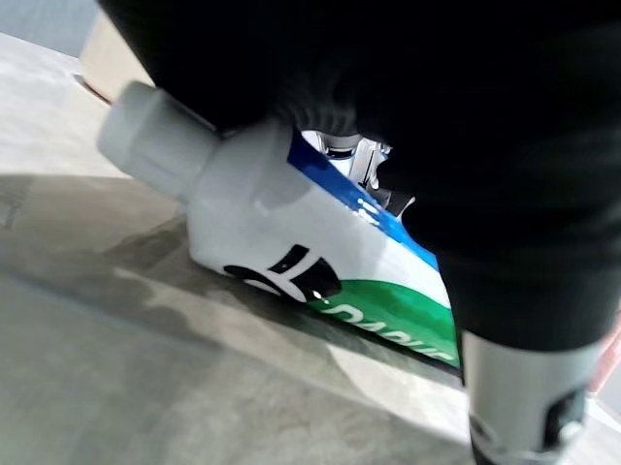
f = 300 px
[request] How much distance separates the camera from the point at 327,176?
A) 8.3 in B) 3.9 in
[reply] B
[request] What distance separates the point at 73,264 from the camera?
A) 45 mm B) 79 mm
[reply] B
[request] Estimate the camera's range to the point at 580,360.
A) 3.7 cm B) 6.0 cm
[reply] B
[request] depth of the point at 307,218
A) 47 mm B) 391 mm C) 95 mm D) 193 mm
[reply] C
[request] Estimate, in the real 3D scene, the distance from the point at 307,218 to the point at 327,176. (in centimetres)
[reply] 1.6 cm
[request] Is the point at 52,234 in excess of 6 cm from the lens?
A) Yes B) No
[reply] A
